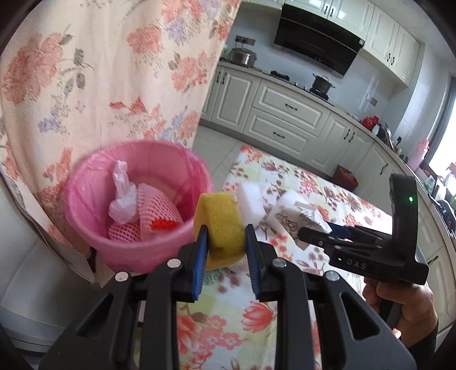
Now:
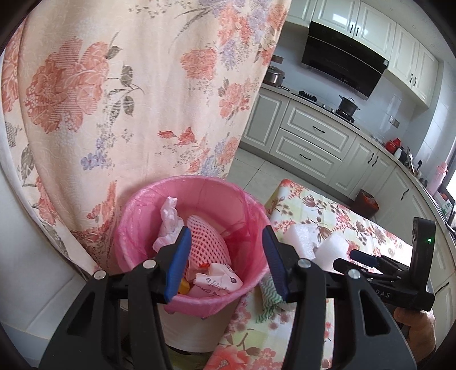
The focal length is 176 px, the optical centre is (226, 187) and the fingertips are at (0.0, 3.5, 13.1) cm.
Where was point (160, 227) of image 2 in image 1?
[115, 193]
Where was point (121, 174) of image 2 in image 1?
[76, 142]
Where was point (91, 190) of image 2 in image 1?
[46, 150]
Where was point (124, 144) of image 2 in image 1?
[77, 115]
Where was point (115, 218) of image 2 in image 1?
[70, 180]
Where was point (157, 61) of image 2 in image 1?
[105, 41]
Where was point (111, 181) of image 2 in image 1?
[66, 146]
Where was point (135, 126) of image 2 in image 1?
[87, 98]
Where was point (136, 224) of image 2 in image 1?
[89, 187]
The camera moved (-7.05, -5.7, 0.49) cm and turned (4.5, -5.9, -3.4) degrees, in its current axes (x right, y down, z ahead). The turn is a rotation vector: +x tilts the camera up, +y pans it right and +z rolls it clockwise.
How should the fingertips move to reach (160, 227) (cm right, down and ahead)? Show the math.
In image 1: (115, 193)
Lens distortion: too large to triangulate
Depth by eye ≈ 34.2 cm
Right of the camera ≈ -13.8 cm
Down from the camera ≈ 8.3 cm
From the fingertips = (right, down, depth) − fingertips = (-13.8, 8.3, 34.2) − (0.0, 3.5, 13.1) = (-13.8, 4.8, 21.1) cm
Between the fingers? no
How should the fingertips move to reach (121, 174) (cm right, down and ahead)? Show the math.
In image 1: (76, 142)
Lens distortion: too large to triangulate
Depth by eye ≈ 25.3 cm
Right of the camera ≈ -17.4 cm
Down from the camera ≈ -2.2 cm
From the fingertips = (right, down, depth) − fingertips = (-17.4, -2.2, 25.3) − (0.0, 3.5, 13.1) = (-17.4, -5.7, 12.2) cm
Between the fingers? no
